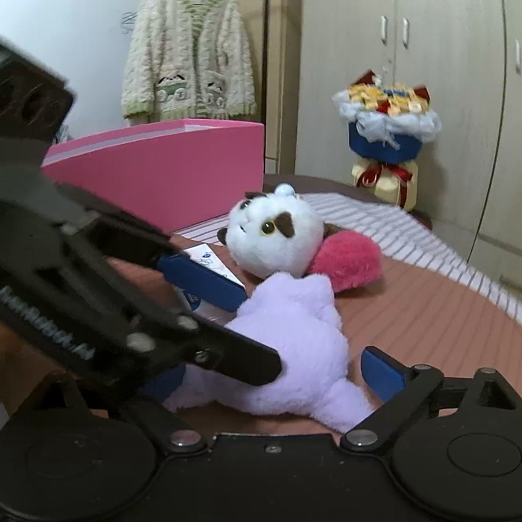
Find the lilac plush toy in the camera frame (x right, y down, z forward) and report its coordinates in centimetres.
(0.8, 1.4, 14.2)
